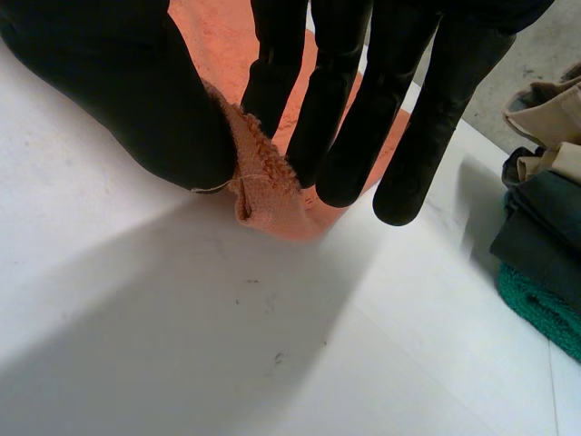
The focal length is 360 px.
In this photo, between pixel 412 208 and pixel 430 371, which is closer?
pixel 412 208

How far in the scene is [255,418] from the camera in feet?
0.386

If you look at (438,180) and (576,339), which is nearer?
(576,339)

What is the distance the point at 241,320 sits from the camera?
5.51 inches

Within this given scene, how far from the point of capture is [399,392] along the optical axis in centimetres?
15.2

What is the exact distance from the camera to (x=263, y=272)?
0.161 m

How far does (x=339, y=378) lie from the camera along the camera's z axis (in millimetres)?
143

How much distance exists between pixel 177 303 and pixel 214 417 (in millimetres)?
41

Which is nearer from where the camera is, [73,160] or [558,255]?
[73,160]

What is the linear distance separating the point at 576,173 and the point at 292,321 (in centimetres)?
18.3

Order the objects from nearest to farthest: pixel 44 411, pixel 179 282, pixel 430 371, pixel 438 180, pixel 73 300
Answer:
1. pixel 44 411
2. pixel 73 300
3. pixel 179 282
4. pixel 430 371
5. pixel 438 180

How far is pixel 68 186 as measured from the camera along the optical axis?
143mm

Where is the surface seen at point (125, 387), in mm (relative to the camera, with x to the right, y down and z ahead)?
(-48, 51, 106)

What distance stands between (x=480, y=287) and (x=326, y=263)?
128mm

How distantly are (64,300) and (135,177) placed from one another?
0.067 meters

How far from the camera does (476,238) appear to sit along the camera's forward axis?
29.0cm

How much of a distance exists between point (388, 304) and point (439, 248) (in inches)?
3.45

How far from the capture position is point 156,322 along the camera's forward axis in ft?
0.405

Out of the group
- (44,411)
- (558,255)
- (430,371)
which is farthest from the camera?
(558,255)

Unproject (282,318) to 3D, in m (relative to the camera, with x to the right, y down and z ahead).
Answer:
(-0.002, 0.043, 0.150)

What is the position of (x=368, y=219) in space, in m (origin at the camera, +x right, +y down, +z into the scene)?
(0.052, 0.003, 0.233)

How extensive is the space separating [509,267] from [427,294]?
0.250 ft

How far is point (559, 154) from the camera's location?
0.207 m
